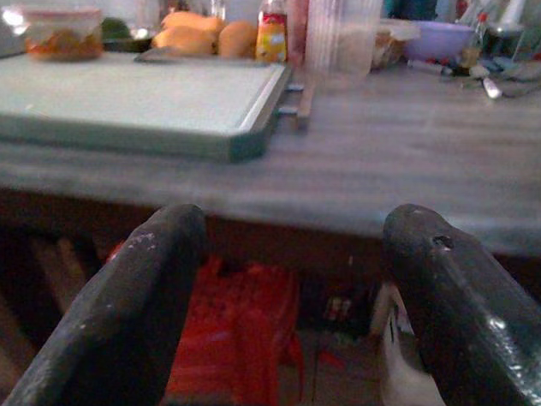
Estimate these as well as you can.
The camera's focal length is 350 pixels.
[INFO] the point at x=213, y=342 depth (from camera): 17.4 inches
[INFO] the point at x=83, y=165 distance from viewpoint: 10.1 inches
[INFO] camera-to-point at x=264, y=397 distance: 20.3 inches
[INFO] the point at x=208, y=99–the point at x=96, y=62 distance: 8.5 inches
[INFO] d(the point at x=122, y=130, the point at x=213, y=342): 11.5 inches
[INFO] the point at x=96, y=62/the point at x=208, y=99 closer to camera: the point at x=208, y=99
